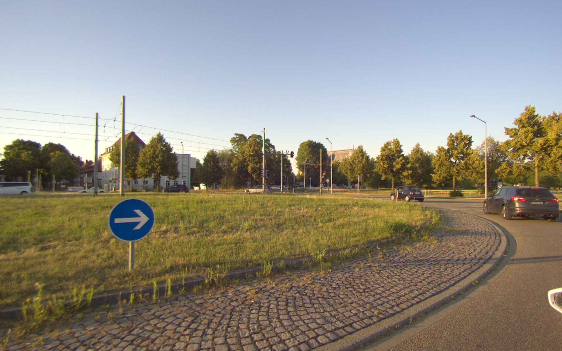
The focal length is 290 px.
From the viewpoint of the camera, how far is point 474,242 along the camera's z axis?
6.82 m

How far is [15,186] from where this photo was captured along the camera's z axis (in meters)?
40.8

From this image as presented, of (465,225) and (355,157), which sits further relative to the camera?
(355,157)

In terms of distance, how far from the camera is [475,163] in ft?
130

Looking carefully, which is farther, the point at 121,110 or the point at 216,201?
the point at 121,110

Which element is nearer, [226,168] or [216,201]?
[216,201]

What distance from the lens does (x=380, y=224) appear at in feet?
26.2

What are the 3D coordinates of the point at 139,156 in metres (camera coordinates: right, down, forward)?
(-29.88, -4.13, 59.95)

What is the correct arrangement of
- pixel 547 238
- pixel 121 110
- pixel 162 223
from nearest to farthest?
pixel 162 223
pixel 547 238
pixel 121 110

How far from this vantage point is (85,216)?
28.3 feet

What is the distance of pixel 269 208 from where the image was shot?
11.7 meters

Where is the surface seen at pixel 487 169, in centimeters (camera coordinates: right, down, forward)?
(3096, -118, 4366)

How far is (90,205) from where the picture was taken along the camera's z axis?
38.6 ft

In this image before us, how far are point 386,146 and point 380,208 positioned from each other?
133ft

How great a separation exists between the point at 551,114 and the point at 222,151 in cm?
6494

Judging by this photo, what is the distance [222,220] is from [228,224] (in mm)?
848

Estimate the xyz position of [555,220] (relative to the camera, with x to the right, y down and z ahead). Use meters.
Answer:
(10.79, 1.66, 11.44)

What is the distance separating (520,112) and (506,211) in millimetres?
28649

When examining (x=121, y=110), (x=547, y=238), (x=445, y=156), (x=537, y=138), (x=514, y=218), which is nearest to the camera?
(x=547, y=238)

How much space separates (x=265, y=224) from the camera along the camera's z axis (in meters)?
8.12

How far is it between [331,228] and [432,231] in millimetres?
2877

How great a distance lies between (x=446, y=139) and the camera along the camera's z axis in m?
41.7

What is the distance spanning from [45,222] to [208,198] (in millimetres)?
8797
